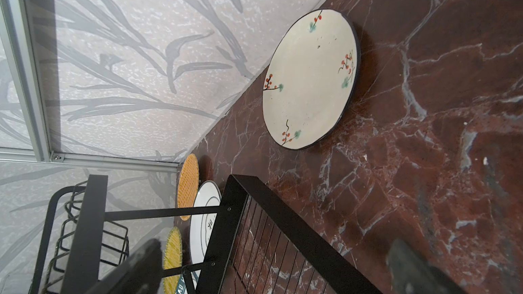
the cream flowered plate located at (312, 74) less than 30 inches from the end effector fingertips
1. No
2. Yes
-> 2.
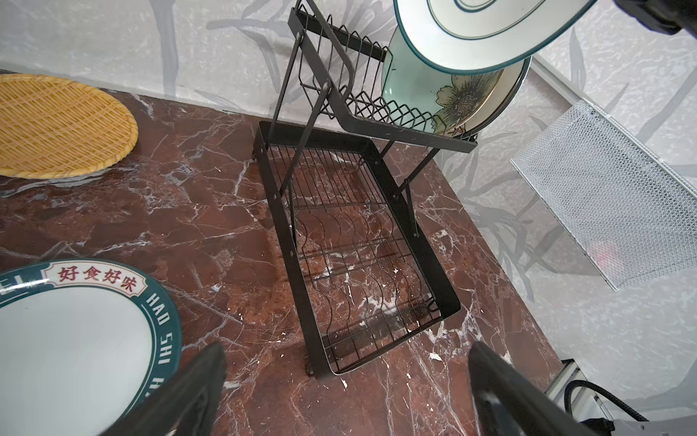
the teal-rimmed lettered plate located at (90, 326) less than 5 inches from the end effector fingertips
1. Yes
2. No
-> 2.
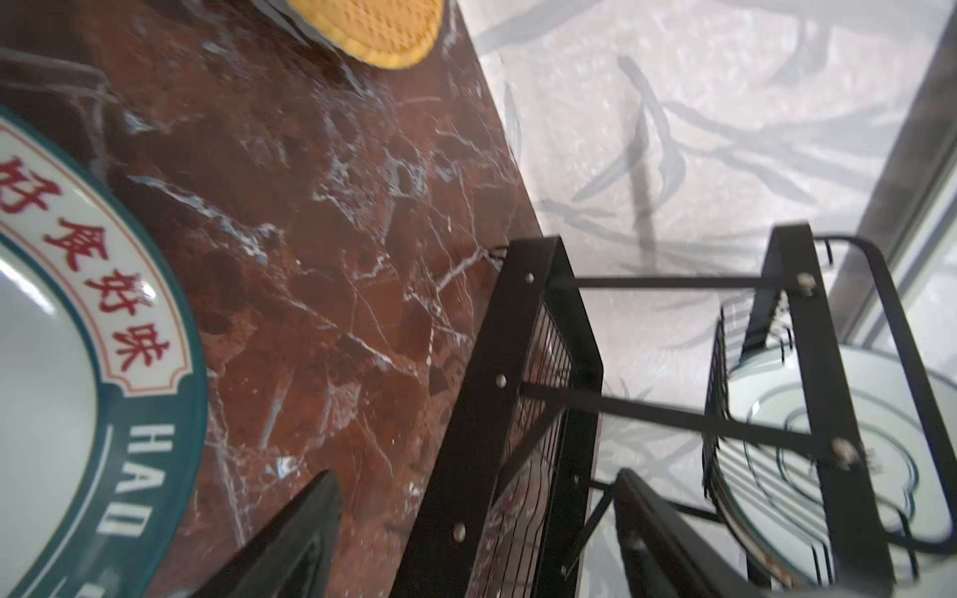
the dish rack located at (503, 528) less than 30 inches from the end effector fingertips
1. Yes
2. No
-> 1.
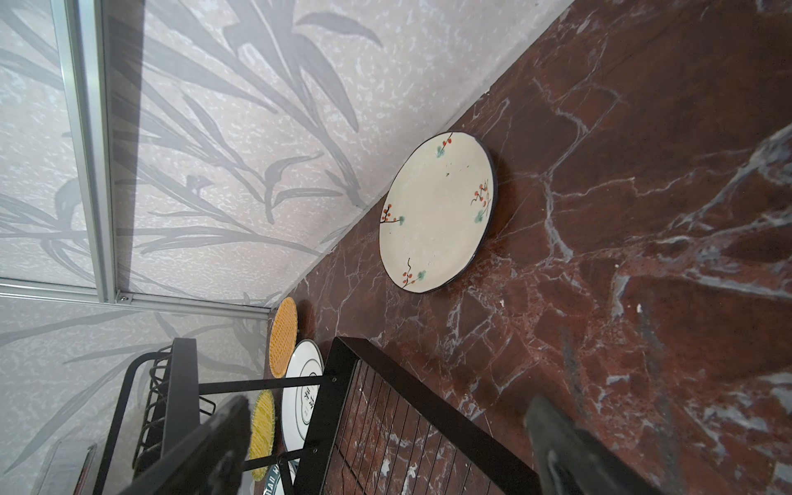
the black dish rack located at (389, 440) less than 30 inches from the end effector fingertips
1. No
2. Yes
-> 2.
